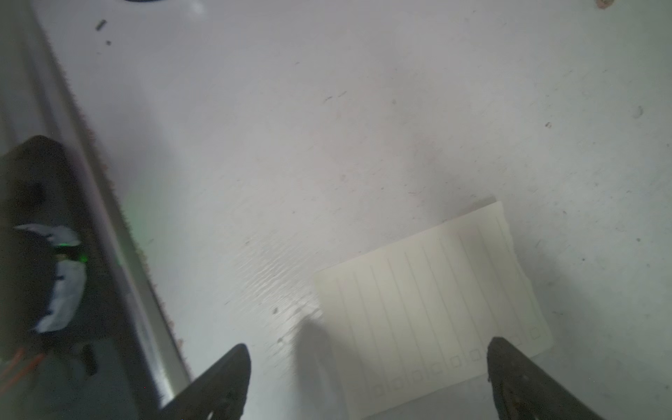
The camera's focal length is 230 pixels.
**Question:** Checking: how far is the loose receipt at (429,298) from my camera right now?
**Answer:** It's 12.4cm away.

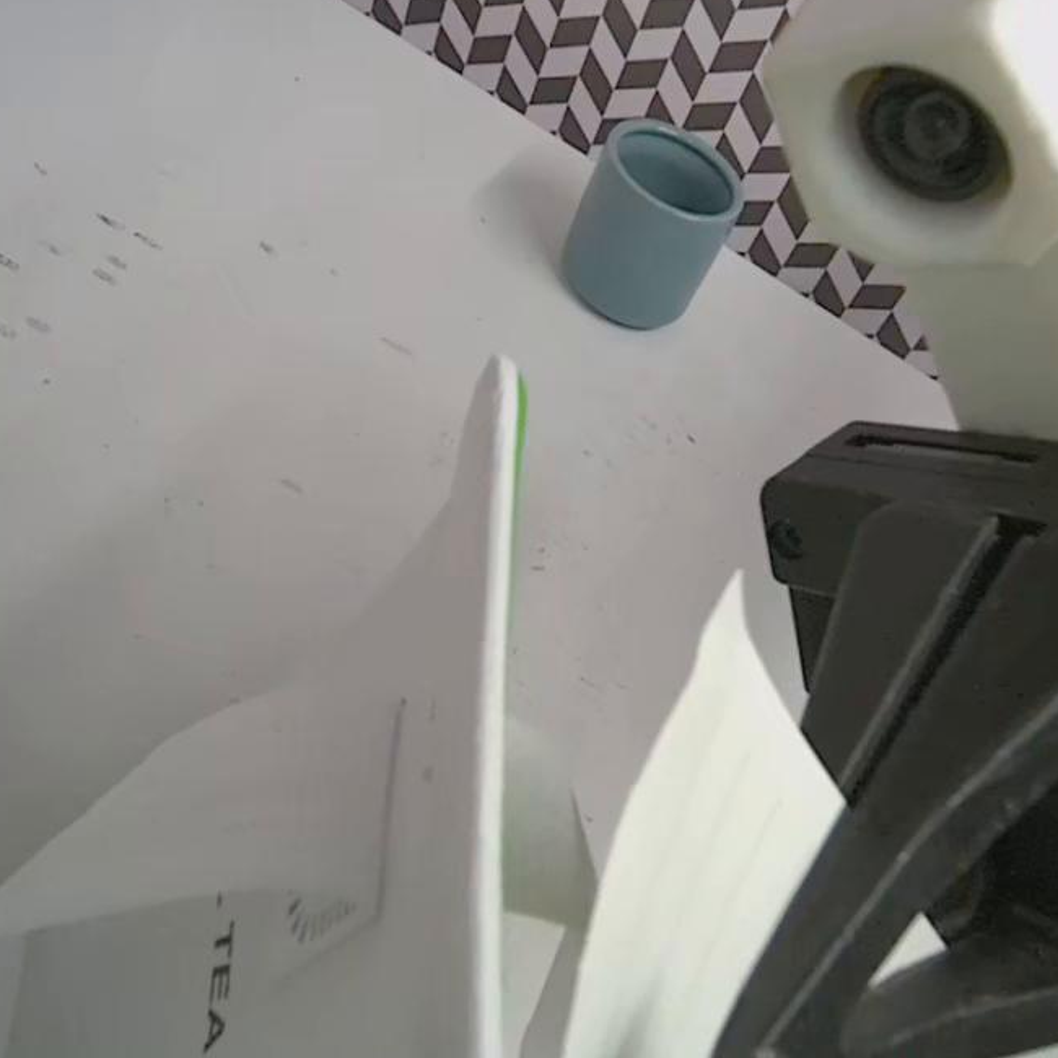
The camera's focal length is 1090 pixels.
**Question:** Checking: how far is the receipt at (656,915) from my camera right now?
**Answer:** It's 11.6cm away.

